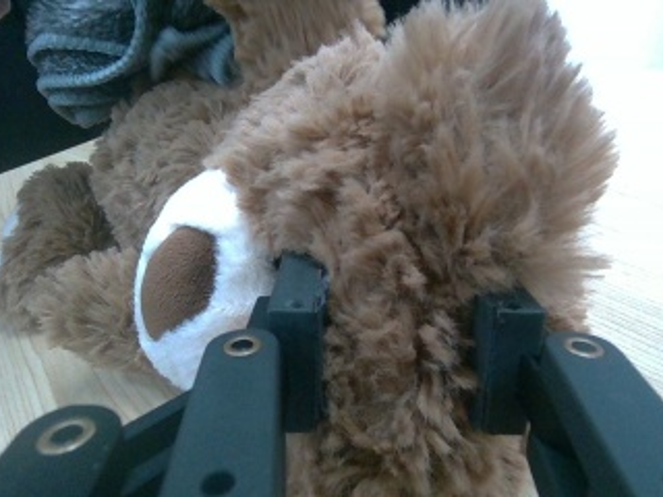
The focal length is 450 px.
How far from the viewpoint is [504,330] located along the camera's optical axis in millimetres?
73

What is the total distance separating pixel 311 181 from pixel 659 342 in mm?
161

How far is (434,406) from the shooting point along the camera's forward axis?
3.12 inches

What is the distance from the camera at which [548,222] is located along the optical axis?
80mm

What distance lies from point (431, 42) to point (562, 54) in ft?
0.076

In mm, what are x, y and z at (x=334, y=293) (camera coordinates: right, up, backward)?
(1, -8, -83)

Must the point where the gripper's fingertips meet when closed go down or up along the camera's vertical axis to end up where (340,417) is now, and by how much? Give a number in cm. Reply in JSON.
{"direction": "down", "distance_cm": 2.5}

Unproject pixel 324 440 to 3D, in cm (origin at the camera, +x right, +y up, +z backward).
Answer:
(-0.1, -3.5, -8.3)

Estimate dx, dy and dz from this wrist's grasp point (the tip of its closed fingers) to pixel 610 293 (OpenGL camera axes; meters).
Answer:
(0.110, -0.013, -0.081)

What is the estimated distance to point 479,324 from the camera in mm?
78

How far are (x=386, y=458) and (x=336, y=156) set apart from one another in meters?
0.057

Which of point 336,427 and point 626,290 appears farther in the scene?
point 626,290

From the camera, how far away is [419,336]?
8.0 cm

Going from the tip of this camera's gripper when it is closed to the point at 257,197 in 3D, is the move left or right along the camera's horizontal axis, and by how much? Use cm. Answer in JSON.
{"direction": "left", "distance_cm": 2.8}

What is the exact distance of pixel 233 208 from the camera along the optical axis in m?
0.096

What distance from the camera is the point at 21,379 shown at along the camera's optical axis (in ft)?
0.706

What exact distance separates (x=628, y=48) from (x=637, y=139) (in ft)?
4.925

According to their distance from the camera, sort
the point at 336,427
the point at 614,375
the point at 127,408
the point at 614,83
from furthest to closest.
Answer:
the point at 614,83 → the point at 127,408 → the point at 336,427 → the point at 614,375

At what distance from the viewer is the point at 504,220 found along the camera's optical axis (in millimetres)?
79

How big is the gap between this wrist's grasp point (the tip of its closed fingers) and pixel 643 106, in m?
0.358

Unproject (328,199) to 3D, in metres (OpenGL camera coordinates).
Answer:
(-0.001, 0.009, -0.087)

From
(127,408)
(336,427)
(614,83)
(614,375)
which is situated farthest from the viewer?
(614,83)

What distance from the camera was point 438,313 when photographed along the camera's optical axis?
81mm

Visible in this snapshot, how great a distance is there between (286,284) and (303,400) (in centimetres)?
2.0

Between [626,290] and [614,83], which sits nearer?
[626,290]

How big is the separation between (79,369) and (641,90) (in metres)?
0.466

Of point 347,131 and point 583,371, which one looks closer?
point 583,371
